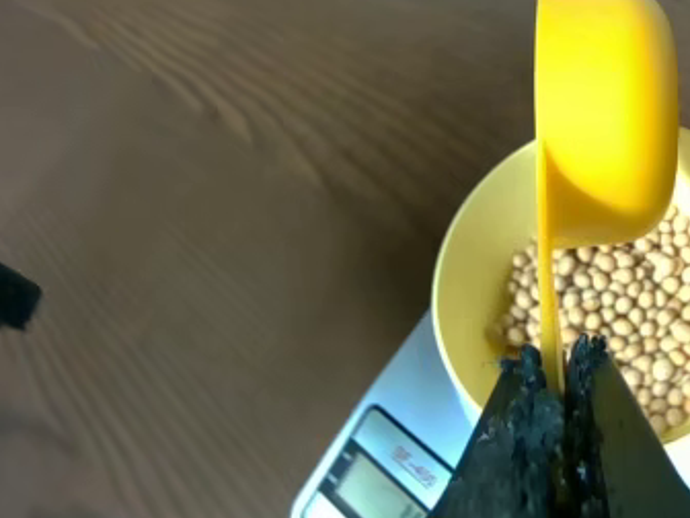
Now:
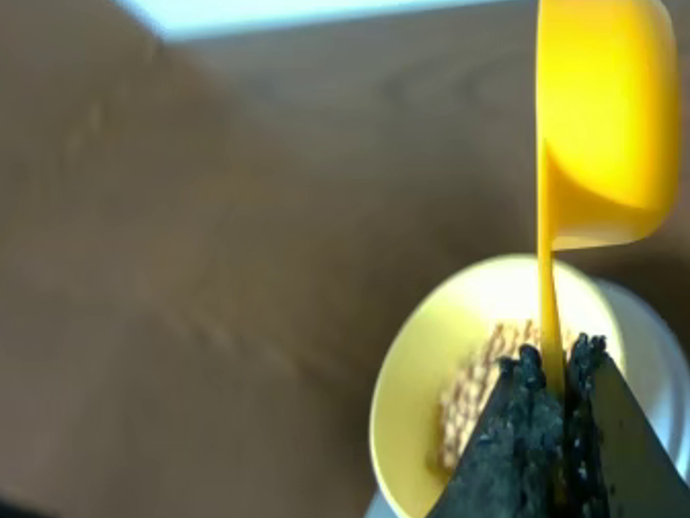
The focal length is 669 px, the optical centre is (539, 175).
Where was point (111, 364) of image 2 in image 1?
[102, 126]
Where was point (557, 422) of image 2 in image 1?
on the gripper
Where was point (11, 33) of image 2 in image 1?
out of view
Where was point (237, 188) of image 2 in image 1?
out of view
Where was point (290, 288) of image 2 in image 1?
[323, 90]
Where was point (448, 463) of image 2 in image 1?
[514, 327]
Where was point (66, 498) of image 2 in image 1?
[36, 256]
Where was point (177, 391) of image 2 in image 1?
[175, 172]
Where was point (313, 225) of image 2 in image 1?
[360, 26]
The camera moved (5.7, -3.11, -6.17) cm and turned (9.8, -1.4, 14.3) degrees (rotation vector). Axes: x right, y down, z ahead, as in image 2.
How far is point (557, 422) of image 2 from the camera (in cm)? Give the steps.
Match in image 1: it moves with the camera, so can't triangulate
Estimated depth ≈ 7.9 cm
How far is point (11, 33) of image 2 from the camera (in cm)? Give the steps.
Match in image 1: out of view, so can't triangulate
Estimated depth ≈ 78.2 cm
